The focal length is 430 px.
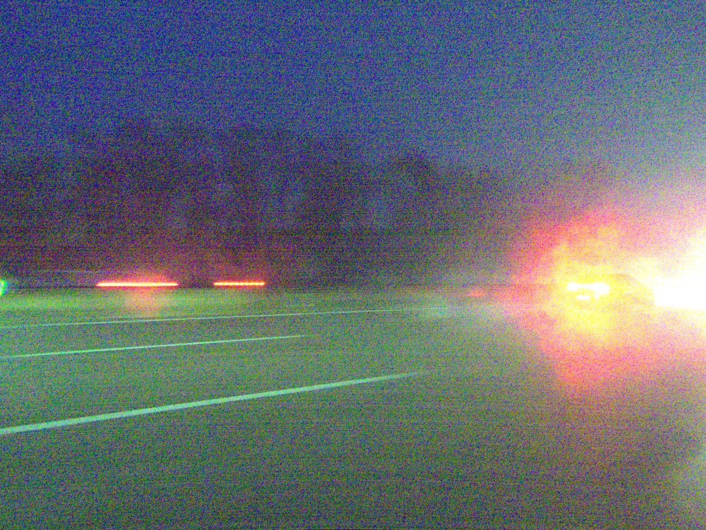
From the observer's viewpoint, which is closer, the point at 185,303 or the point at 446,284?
the point at 185,303

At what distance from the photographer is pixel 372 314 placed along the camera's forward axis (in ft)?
43.3

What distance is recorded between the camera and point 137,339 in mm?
8012

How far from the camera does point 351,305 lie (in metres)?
15.5

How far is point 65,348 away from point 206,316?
470 centimetres

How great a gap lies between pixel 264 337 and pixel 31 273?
6.65 m

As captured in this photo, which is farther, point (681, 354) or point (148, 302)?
point (148, 302)

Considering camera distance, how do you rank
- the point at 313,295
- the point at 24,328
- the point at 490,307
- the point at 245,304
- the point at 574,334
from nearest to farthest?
1. the point at 24,328
2. the point at 574,334
3. the point at 245,304
4. the point at 313,295
5. the point at 490,307

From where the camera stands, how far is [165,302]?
12452mm

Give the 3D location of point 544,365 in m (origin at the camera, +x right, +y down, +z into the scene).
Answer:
(2.97, 1.50, 6.78)

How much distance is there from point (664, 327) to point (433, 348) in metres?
7.24

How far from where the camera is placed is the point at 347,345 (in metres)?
8.20

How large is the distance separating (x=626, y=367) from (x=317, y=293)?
10.1 metres

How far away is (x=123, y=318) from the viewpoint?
11296mm

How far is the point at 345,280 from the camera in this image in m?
18.9

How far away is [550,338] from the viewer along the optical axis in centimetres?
937

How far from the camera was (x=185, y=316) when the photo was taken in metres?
12.2

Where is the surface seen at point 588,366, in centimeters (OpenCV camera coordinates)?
(362, 149, 672)

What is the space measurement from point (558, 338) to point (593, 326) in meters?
2.55

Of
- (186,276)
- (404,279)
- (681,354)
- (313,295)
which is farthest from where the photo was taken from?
(404,279)

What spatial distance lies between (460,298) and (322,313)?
7.45 metres

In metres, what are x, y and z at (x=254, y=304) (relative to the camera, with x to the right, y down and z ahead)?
(-3.13, 1.21, 13.81)

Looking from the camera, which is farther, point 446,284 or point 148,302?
point 446,284
